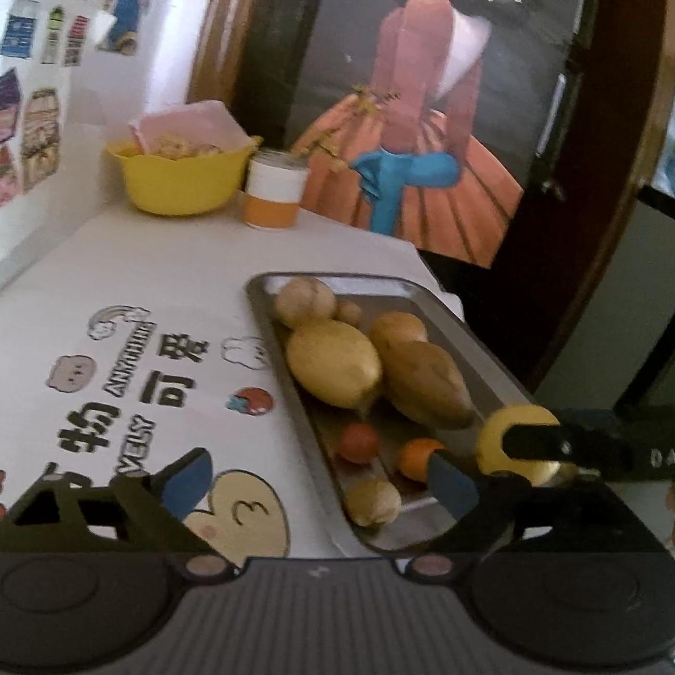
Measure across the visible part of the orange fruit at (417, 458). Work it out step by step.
Physical span ≈ 2.5 cm
Edges: (407, 476), (429, 438)
Span in the image = sqrt((429 - 407)^2 + (476 - 438)^2) = 44 px
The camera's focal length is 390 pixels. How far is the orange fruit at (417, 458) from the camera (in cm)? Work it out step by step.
Depth = focal length * physical span / span in the image = 390 * 2.5 / 44 = 22.2 cm
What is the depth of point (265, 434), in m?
0.22
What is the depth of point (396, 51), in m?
0.60
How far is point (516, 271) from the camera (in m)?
0.92
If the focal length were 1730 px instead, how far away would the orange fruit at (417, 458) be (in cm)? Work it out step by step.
Depth = focal length * physical span / span in the image = 1730 * 2.5 / 44 = 98.3 cm
